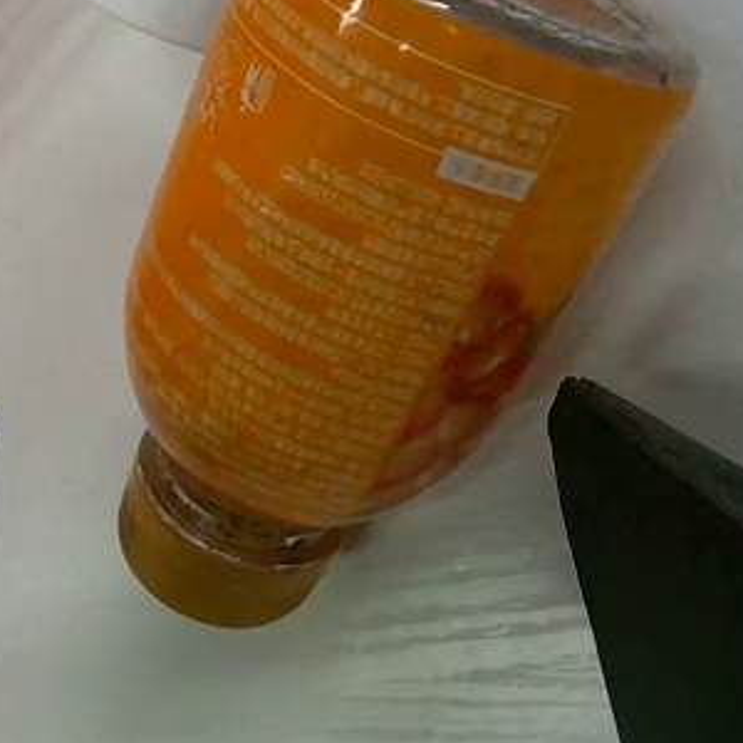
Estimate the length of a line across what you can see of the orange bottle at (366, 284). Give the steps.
Real span ≈ 5.7 cm
Edges: (161, 182), (526, 364)
Span in the image = √((526 - 161)² + (364 - 182)²) = 408 px
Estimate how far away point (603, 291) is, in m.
0.170
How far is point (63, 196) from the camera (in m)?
0.228
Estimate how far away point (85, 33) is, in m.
0.225
